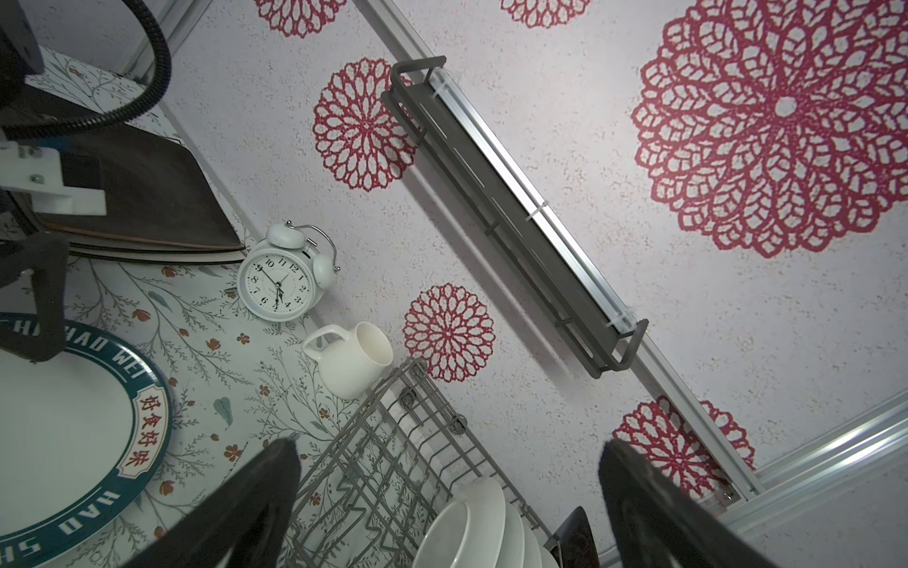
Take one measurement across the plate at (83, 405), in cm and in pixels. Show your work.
Actual size ≈ 16.4 cm
Edges: (85, 324), (85, 539)
Apparent size = 539 − 324 = 215 px
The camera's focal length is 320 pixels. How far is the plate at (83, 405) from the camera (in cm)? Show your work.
Depth = focal length × actual size / apparent size = 320 × 16.4 / 215 = 24.4 cm
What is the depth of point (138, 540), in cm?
24.9
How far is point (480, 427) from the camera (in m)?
0.59
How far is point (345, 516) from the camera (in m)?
0.38
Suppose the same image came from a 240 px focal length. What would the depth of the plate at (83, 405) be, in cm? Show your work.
Depth = focal length × actual size / apparent size = 240 × 16.4 / 215 = 18.3 cm
